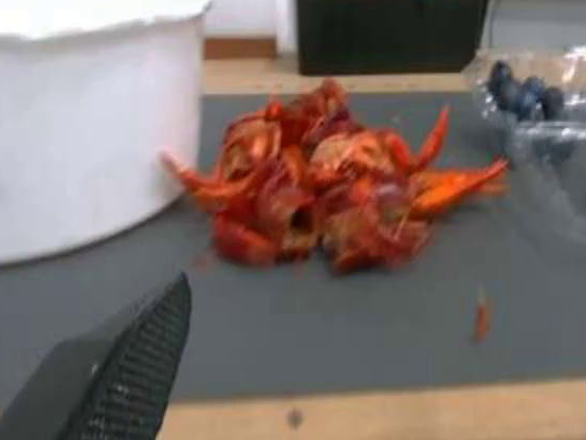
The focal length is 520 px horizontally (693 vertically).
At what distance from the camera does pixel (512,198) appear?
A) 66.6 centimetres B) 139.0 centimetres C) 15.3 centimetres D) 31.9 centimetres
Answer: D
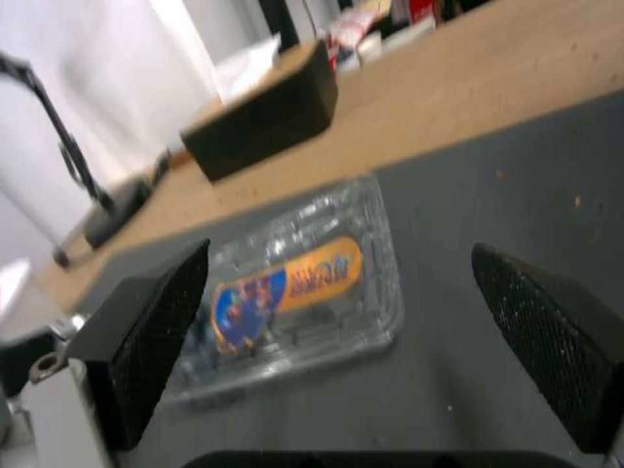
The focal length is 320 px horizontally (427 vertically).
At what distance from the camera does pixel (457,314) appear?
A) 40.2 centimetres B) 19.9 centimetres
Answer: B
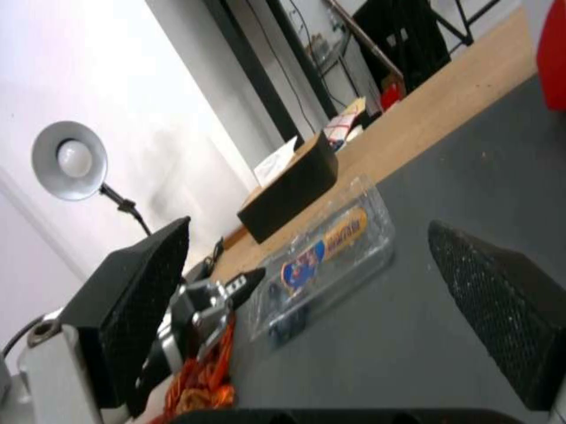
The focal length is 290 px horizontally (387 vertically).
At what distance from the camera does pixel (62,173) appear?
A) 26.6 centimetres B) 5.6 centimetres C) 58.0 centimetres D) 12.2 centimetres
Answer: C
